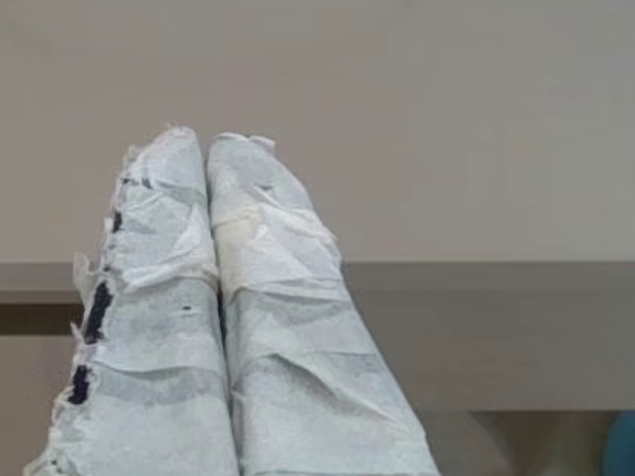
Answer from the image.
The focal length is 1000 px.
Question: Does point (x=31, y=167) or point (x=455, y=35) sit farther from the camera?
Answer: point (x=455, y=35)

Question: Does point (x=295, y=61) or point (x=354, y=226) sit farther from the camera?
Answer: point (x=295, y=61)

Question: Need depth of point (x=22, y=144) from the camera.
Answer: about 33.6 cm

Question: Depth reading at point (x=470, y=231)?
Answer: about 33.3 cm

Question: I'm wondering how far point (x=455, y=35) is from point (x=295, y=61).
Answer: about 6.7 cm

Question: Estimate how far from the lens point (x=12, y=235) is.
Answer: about 30.7 cm

